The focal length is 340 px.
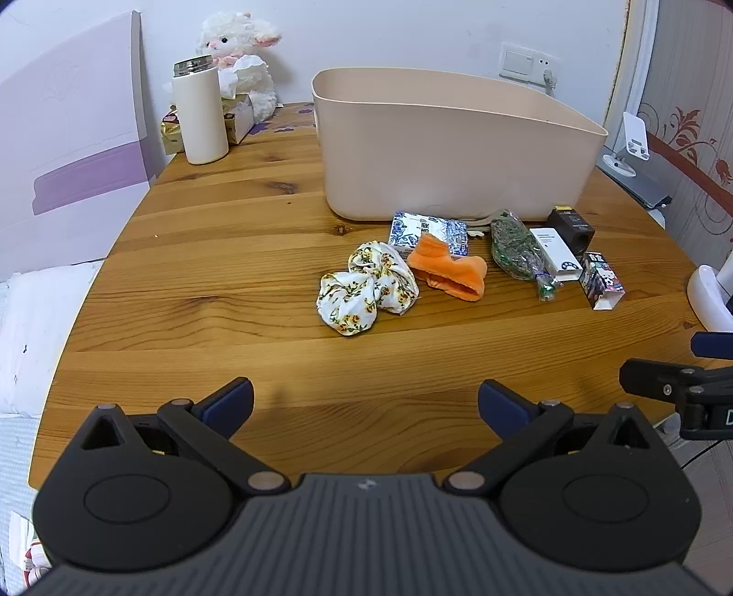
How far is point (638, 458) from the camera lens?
0.053 metres

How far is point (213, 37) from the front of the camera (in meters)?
0.422

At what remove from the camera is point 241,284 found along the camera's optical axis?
10.28 inches

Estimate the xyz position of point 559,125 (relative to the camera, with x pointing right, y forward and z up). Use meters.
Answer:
(0.166, 0.234, 0.151)

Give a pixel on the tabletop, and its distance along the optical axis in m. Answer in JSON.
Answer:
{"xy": [206, 275], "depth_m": 0.266}

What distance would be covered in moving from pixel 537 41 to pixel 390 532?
0.937m

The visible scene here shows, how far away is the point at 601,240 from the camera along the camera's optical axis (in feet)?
1.079

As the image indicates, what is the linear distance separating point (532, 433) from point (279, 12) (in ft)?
2.505

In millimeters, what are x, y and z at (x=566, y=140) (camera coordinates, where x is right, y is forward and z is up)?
(180, 246, 144)

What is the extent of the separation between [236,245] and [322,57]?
53.7 cm

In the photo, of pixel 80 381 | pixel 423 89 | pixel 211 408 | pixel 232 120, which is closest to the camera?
pixel 211 408

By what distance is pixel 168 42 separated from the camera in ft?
1.536

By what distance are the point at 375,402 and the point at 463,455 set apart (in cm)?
6.1

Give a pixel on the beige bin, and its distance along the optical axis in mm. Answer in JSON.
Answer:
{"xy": [454, 147], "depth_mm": 252}

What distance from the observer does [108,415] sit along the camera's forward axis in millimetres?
74

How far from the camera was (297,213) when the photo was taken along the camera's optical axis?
0.331 meters

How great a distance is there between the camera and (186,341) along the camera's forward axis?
8.67 inches

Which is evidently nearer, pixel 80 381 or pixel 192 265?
pixel 80 381

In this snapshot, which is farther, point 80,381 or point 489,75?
point 489,75
